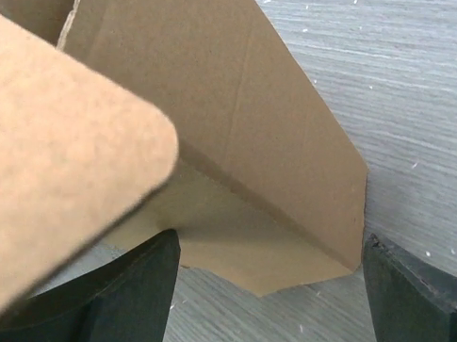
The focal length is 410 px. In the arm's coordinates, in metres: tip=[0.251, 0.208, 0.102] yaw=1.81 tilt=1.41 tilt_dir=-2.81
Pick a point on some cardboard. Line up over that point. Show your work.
Cardboard: at (168, 27)
Going straight down, the gripper lands at: (267, 241)
Offset right in the picture ≈ 0.017 m, after correcting for the viewing angle (in raw pixels, the point is left of the landing spot)
Offset up in the picture ≈ 0.024 m
Picture right, in the arm's axes = (cos(yaw), sin(yaw)) = (cos(1.81), sin(1.81)) = (-0.237, 0.972)
Picture up, in the arm's axes = (-sin(yaw), cos(yaw)) = (-0.972, -0.237)
Move = offset right × picture right + offset up × picture up = 0.017 × (-0.237, 0.972) + 0.024 × (-0.972, -0.237) = (-0.027, 0.011) m
New position = tip + move = (0.251, 0.208) + (-0.027, 0.011) = (0.224, 0.219) m
Distance to move = √((-0.027)² + 0.011²) = 0.029 m
Lined up before the move (within 0.02 m)? 0.029 ≥ 0.02, so no
